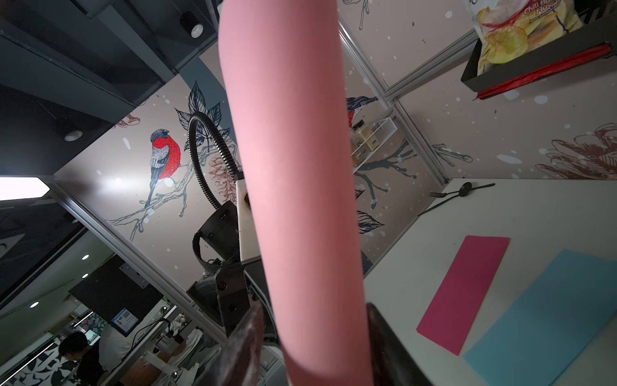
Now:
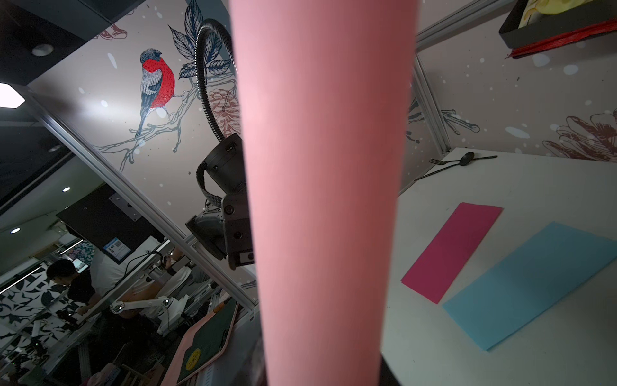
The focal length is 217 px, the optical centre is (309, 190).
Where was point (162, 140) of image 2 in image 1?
[169, 206]
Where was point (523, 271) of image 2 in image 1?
[544, 308]
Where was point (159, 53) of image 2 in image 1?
[167, 132]
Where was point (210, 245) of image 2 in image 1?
[212, 311]
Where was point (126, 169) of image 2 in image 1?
[135, 238]
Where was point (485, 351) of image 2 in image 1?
out of view
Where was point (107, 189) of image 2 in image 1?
[117, 260]
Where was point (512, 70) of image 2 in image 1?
[488, 105]
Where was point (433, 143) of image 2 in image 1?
[430, 176]
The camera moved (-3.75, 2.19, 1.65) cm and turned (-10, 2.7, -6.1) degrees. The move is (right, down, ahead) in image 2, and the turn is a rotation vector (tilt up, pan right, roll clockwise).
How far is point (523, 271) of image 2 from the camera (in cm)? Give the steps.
In image 1: (544, 308)
Lens distortion: small, but non-square pixels can throw off triangulation
Depth ≈ 43.7 cm
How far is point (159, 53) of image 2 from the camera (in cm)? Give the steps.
In image 1: (167, 132)
Lens distortion: small, but non-square pixels can throw off triangulation
Depth ≈ 64.1 cm
